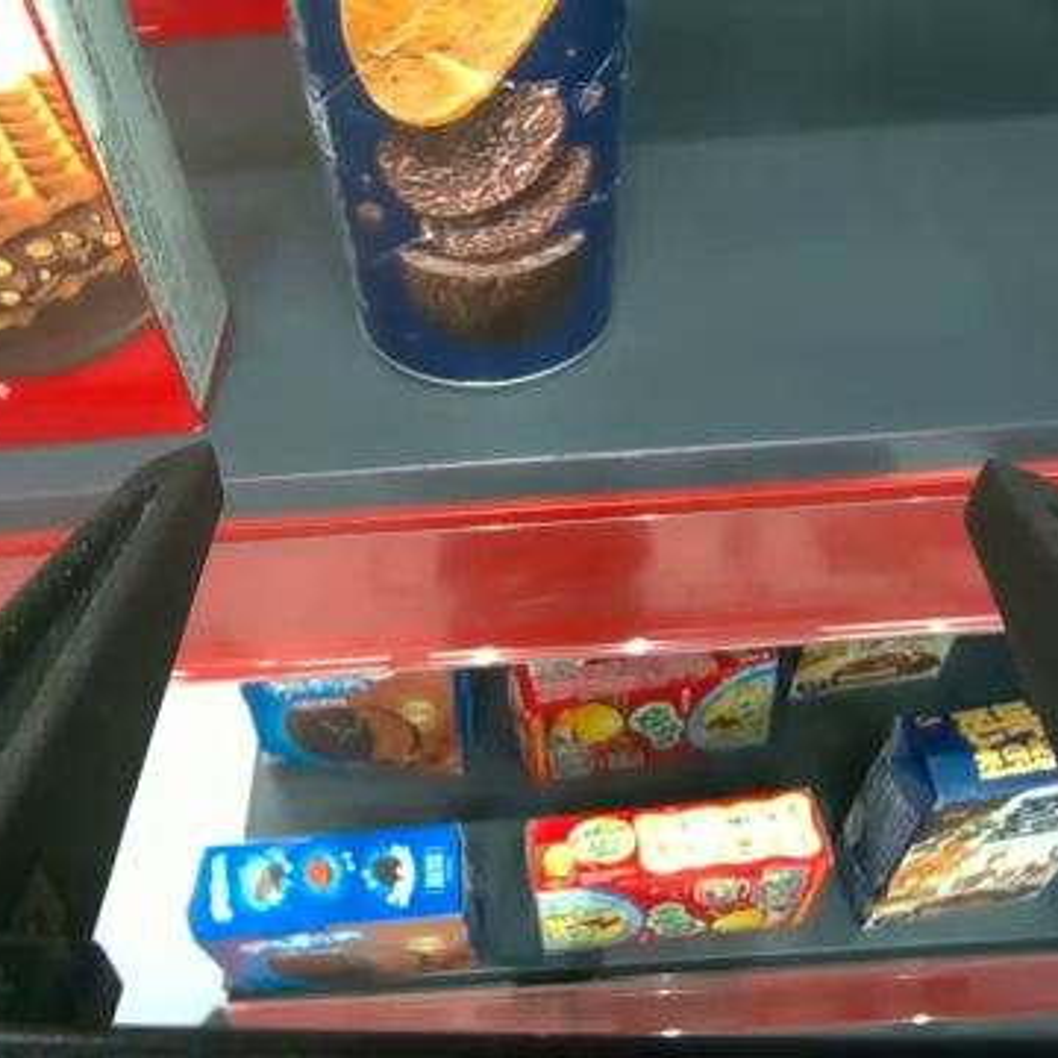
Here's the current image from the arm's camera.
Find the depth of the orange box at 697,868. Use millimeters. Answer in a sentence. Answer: The distance from the camera to the orange box at 697,868 is 471 millimeters.
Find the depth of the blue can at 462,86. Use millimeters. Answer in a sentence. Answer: The distance from the camera to the blue can at 462,86 is 183 millimeters.
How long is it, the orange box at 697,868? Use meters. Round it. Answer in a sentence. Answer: The longest measurement of the orange box at 697,868 is around 0.15 meters.
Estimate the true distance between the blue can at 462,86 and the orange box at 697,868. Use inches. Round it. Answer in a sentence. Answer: The direct distance between the blue can at 462,86 and the orange box at 697,868 works out to 15 inches.
